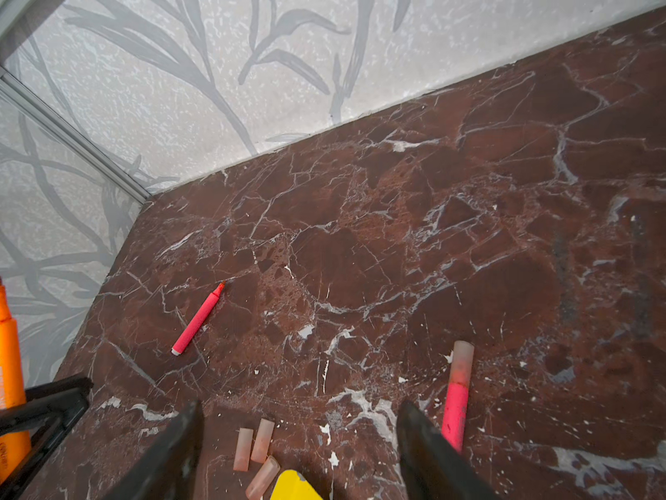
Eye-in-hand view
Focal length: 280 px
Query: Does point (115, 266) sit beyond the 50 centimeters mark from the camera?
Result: Yes.
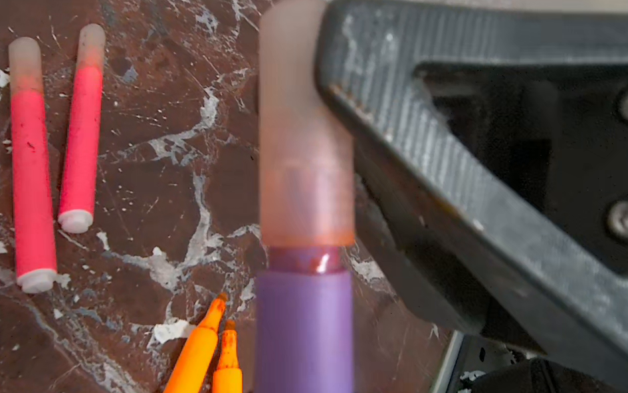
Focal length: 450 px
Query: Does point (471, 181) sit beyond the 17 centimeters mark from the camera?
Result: No.
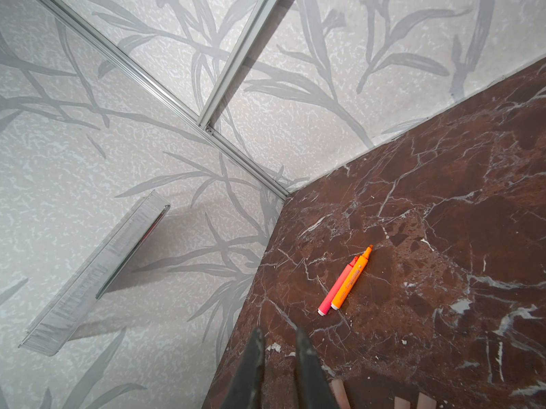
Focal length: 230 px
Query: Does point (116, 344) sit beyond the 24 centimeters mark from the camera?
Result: Yes.
